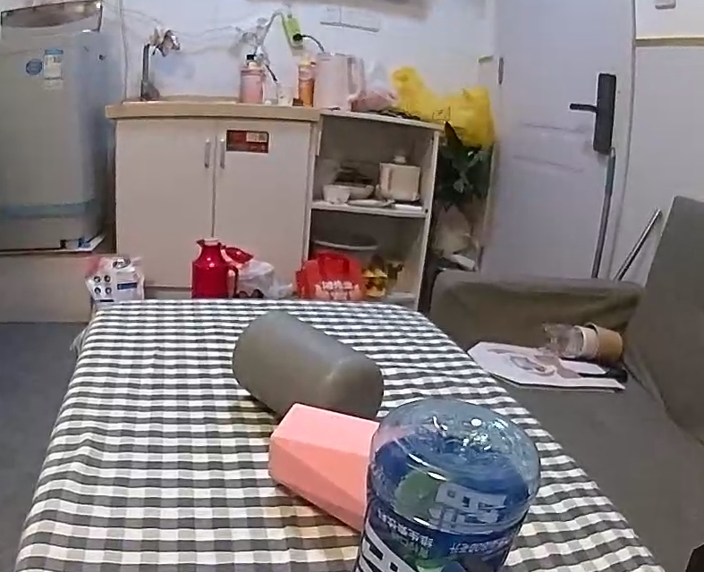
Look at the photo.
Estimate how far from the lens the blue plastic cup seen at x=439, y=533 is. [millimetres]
Roughly 183 mm.
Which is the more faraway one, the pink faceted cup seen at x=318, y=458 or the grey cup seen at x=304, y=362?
The grey cup.
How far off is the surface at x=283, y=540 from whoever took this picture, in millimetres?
Roughly 278 mm.
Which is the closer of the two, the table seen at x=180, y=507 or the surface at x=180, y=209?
The table seen at x=180, y=507.
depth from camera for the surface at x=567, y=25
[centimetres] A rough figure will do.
Roughly 171 cm.
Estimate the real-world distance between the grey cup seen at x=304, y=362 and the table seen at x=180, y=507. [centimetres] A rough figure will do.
Roughly 13 cm.
